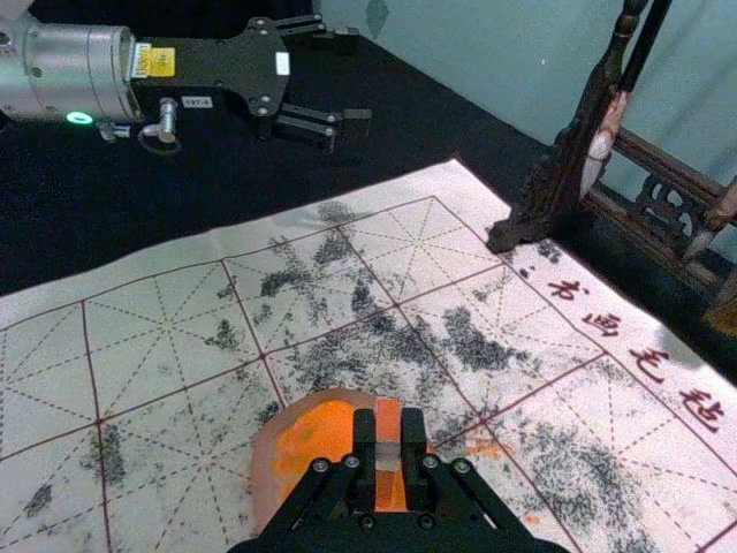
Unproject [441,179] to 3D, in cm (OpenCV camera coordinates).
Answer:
(7.2, -9.3, 43.3)

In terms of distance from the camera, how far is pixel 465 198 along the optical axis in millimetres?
410

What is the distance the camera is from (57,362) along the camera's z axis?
0.928 ft

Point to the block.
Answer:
[387,436]

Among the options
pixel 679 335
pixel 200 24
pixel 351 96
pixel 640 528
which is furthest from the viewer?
pixel 200 24

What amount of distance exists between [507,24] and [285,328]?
402mm

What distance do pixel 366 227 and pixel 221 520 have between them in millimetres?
238

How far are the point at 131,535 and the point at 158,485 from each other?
2.4cm

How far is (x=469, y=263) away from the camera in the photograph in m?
0.352

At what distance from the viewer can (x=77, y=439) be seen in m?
0.248

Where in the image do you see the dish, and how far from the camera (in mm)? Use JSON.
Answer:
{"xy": [268, 461], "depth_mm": 228}

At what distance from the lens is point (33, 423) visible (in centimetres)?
25.5

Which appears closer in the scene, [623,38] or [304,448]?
[304,448]

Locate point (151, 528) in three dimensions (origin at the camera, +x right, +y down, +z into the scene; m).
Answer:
(-0.104, 0.122, 0.218)

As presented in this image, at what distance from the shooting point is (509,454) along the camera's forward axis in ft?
0.801

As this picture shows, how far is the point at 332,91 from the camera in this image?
1.888 ft

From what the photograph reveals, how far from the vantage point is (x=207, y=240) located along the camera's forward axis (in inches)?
14.43

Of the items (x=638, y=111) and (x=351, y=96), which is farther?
(x=351, y=96)

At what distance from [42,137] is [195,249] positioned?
0.877ft
